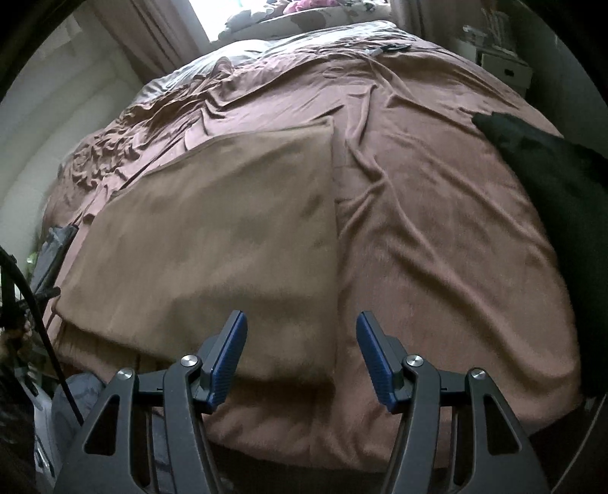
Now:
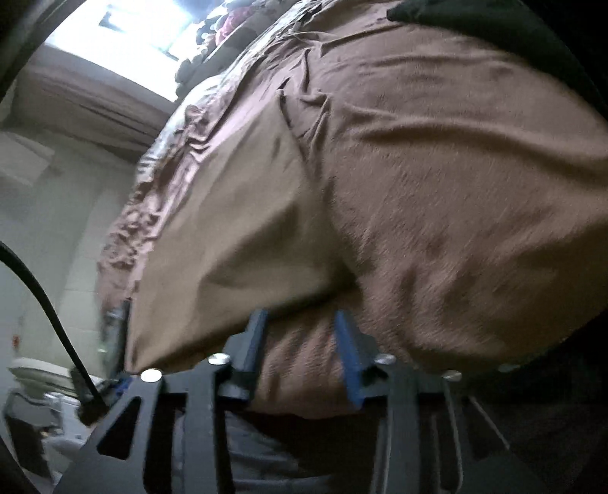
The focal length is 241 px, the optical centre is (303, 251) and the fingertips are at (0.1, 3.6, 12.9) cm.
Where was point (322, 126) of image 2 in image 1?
[364, 210]
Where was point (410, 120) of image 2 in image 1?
[444, 273]
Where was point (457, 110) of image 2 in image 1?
[482, 285]
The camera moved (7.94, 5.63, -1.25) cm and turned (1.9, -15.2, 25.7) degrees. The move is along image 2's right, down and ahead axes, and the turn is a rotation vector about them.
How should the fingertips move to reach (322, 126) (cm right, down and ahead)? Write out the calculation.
In image 1: (364, 210)
Lens distortion: large, but it mostly cancels out here
With the camera's turn undone = (364, 210) rotated by (-1.9, 15.2, -25.7) degrees = (410, 175)
Disparity in x = 410 - 322 = 88 px
Pixels from centre = 410 - 303 = 107 px
Depth = (focal length * move right - pixels from centre * move ahead) / disparity = (241 * 7.94 - 107 * (-1.25)) / 88 = (1913.54 - (-133.75)) / 88 = 2047.29 / 88 = 23.3 cm
Right of the camera ≈ 2.0 cm
Down from the camera ≈ -13.4 cm
From the fingertips = (right, down, depth) - fingertips = (2.0, -13.4, 23.3) - (0.1, 3.6, 12.9) = (1.9, -17.0, 10.4) cm
Between the fingers? no
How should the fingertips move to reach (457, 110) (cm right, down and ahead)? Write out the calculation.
In image 1: (482, 285)
Lens distortion: too large to triangulate
Depth ≈ 13.2 cm
Right of the camera ≈ 11.9 cm
Down from the camera ≈ -10.8 cm
From the fingertips = (right, down, depth) - fingertips = (11.9, -10.8, 13.2) - (0.1, 3.6, 12.9) = (11.8, -14.4, 0.3) cm
Between the fingers? no
